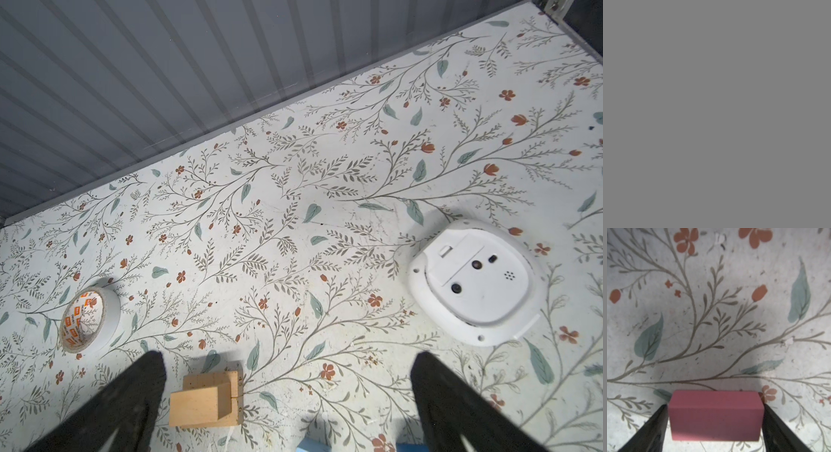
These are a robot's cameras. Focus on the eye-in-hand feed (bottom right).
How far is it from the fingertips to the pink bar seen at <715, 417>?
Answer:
1.4 cm
